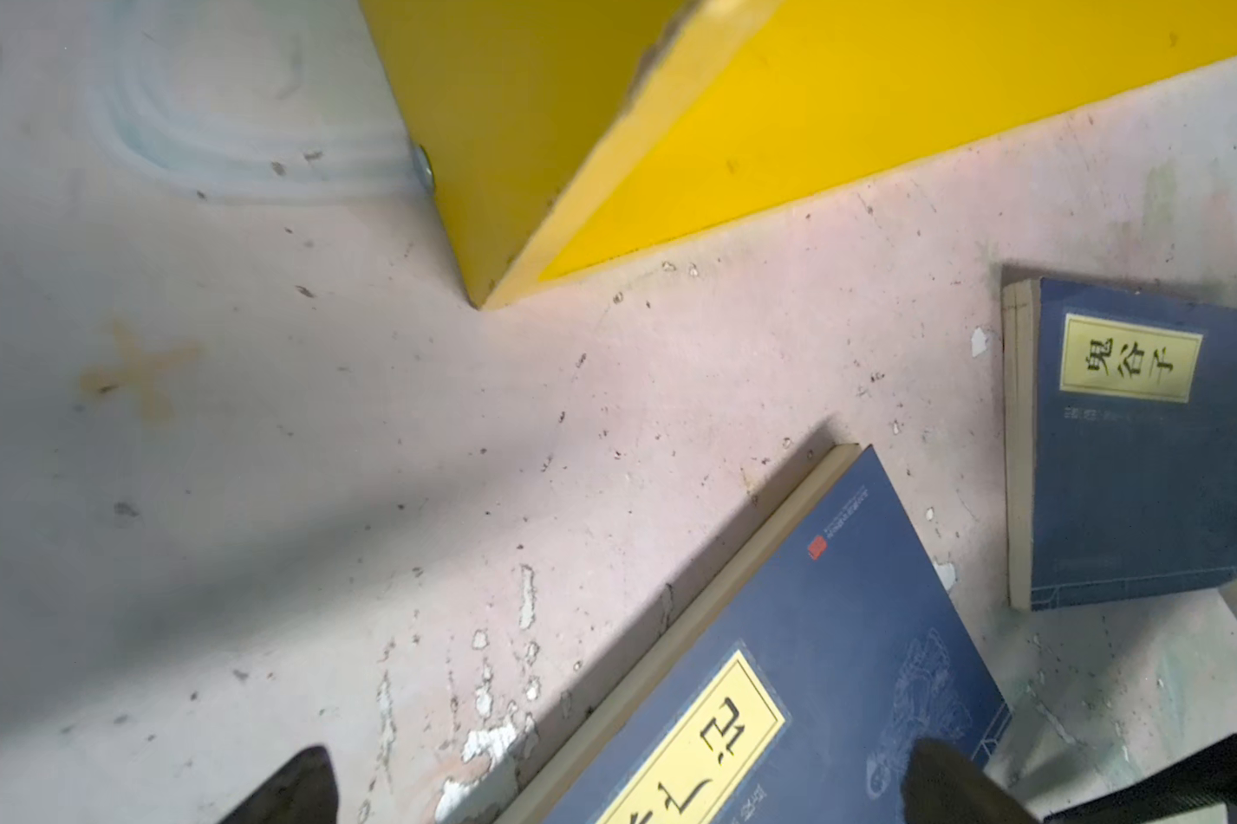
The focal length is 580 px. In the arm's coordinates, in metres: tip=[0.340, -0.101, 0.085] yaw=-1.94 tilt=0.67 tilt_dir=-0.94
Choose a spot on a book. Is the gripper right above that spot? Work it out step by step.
Book: at (1152, 388)
Spot straight below the gripper: (504, 649)
Offset right in the image ≈ 0.293 m
Offset up in the image ≈ 0.081 m
Image right, in the arm's axes = (cos(yaw), sin(yaw)) = (cos(-1.94), sin(-1.94)) = (-0.361, -0.933)
Image up, in the arm's axes = (-sin(yaw), cos(yaw)) = (0.933, -0.361)
Move = offset right × image right + offset up × image up = 0.293 × (-0.361, -0.933) + 0.081 × (0.933, -0.361) = (-0.030, -0.303) m
Target = tip + move = (0.340, -0.101) + (-0.030, -0.303) = (0.310, -0.404) m
Length of the move = √((-0.030)² + (-0.303)²) = 0.304 m
Lined up (within 0.02 m)? 0.304 ≥ 0.02, so no
